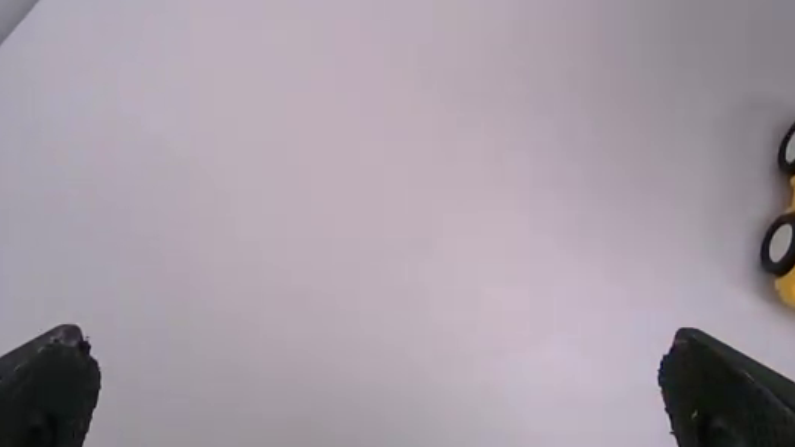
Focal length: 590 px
forward distance from the jaw tips along the gripper's axis to the black wheel at (782, 246) ... 5.2 inches
the black wheel at (782, 246) L-R distance from jaws ... 6.8 inches to the right
